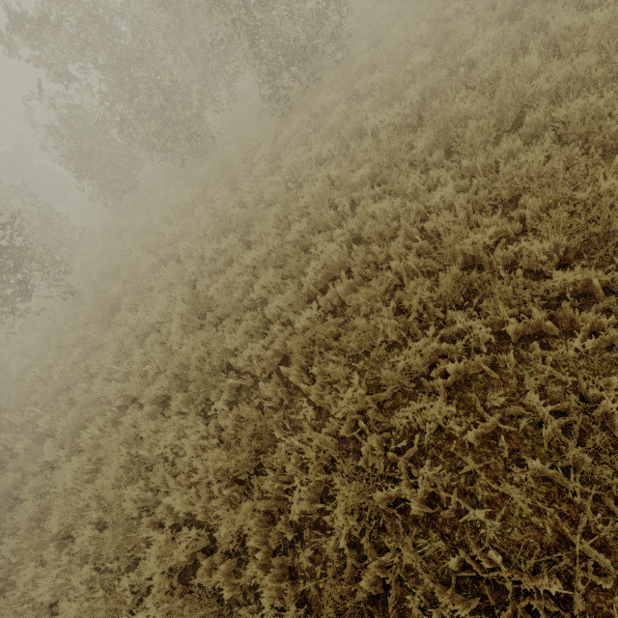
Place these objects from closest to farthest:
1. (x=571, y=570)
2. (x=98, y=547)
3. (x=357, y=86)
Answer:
(x=571, y=570) < (x=98, y=547) < (x=357, y=86)

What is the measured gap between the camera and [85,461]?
263 inches

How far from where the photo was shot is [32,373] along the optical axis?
9.43 m

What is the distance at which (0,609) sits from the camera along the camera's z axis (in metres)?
4.90

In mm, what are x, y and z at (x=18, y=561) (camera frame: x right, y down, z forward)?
(-5113, 4450, 5445)

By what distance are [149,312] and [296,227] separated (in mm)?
4424

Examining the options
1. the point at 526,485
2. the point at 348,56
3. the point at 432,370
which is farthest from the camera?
the point at 348,56

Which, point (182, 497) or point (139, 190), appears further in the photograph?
point (139, 190)

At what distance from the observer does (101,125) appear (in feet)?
33.8

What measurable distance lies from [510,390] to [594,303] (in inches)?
50.7

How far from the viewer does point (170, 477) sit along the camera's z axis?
5.02 meters

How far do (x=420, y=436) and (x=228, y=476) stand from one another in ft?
8.82

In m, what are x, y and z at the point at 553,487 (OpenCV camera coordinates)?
(2.18, 1.59, 2.75)

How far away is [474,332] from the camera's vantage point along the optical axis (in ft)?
11.5

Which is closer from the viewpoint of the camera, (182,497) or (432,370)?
(432,370)

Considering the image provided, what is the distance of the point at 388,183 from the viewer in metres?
5.65

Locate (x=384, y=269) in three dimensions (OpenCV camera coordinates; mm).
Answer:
(1180, -609, 4809)

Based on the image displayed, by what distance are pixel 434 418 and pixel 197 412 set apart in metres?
3.94

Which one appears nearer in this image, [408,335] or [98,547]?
[408,335]

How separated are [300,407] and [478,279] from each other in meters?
2.96

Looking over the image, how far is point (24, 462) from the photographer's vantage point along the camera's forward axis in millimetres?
7289

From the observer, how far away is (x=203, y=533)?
4062 mm

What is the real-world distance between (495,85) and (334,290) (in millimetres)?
4578
